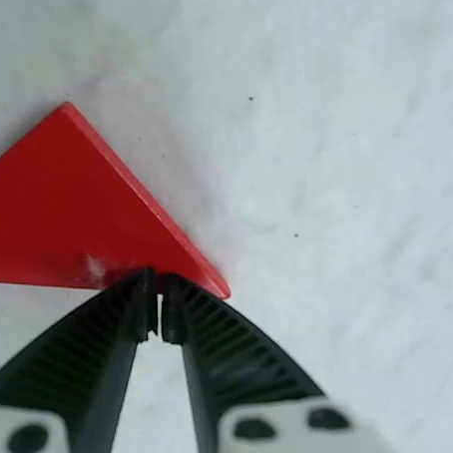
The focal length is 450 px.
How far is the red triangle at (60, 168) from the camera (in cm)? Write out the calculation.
Real span ≈ 4.8 cm
Endpoints: (52, 285), (65, 103)
Apparent span = √((65 - 52)² + (285 - 103)²) = 182 px
Distance from the camera = focal length · real span / apparent span = 450 · 4.8 / 182 = 11.9 cm
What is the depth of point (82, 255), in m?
0.118
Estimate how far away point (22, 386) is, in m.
0.083
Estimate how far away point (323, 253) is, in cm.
13.0
